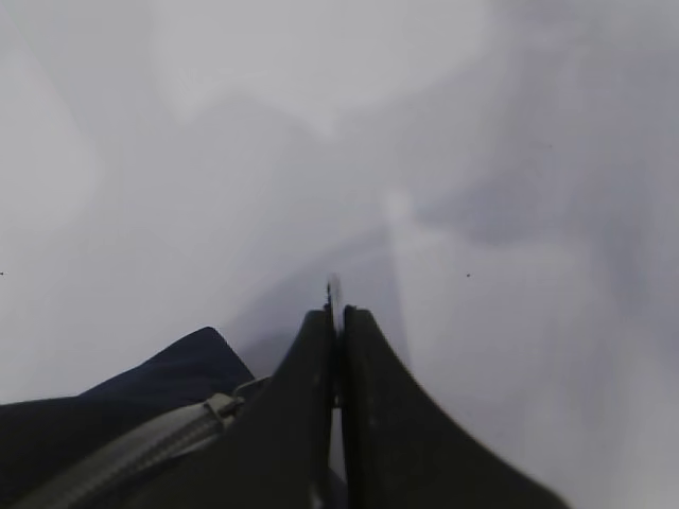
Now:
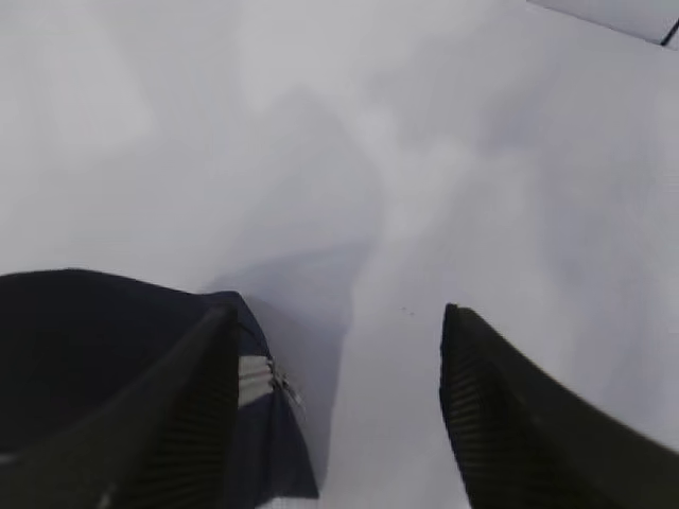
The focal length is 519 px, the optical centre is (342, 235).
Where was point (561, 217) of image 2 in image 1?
[627, 78]
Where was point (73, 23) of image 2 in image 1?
[21, 90]
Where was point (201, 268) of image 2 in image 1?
[195, 299]
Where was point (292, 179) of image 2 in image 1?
[272, 161]
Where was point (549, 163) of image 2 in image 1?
[584, 19]
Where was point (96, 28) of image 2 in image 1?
[41, 85]
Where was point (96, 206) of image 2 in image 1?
[72, 266]
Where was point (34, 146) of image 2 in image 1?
[2, 225]
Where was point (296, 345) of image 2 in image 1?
hidden
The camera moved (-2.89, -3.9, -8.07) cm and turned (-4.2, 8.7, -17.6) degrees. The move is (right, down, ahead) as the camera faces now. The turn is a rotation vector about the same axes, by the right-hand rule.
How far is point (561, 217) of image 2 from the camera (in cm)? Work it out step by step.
Same point in image 1: (627, 78)
Lens distortion: small
With the camera's turn undone = (627, 78) rotated by (4.2, -8.7, 17.6) degrees = (573, 127)
Parallax in y = 127 - 217 = -90 px
Pixels from centre = 127 - 235 = -108 px
Depth = (focal length * move down - pixels from centre * move ahead) / parallax = (519 * (-3.9) - (-108) * (-8.07)) / (-90) = (-2024.1 - 871.56) / (-90) = -2895.66 / (-90) = 32.2 cm
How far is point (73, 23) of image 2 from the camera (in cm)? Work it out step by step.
Same point in image 1: (21, 90)
Lens distortion: small
With the camera's turn undone = (21, 90) rotated by (4.2, -8.7, 17.6) degrees = (-35, -88)
Parallax in y = -88 - 23 = -111 px
Pixels from centre = -88 - 235 = -323 px
Depth = (focal length * move down - pixels from centre * move ahead) / parallax = (519 * (-3.9) - (-323) * (-8.07)) / (-111) = (-2024.1 - 2606.61) / (-111) = -4630.71 / (-111) = 41.7 cm
